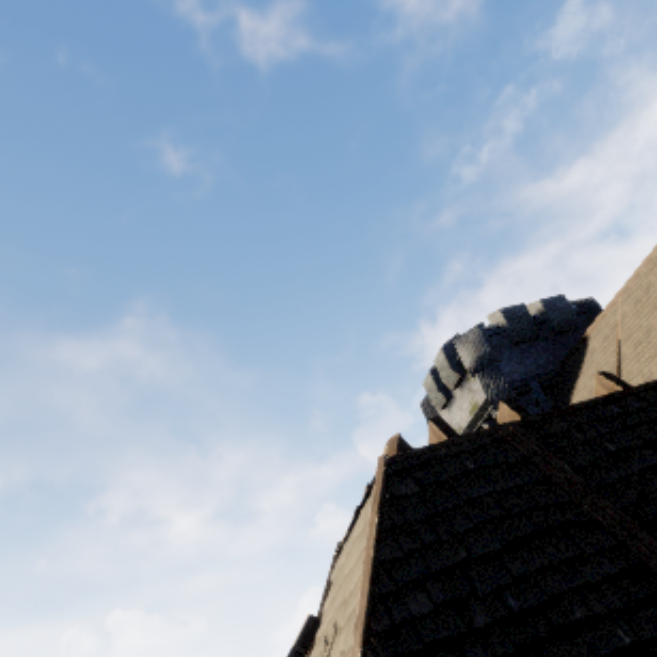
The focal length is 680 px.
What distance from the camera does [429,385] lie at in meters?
34.5

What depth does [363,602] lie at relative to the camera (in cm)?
475

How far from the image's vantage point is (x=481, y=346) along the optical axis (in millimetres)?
30220

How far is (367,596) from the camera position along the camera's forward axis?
478cm

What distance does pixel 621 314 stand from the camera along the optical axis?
25.4 metres

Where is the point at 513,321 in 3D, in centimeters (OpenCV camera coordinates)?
(847, -19, 3096)

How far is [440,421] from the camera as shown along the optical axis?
708 centimetres

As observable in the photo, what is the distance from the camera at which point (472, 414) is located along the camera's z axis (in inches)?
1252

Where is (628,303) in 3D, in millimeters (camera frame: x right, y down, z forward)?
(11132, -783, 25108)

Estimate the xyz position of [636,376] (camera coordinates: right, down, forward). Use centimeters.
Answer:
(1038, 171, 2255)

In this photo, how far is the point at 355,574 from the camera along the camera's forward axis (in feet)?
19.5

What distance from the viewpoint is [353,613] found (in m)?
5.51
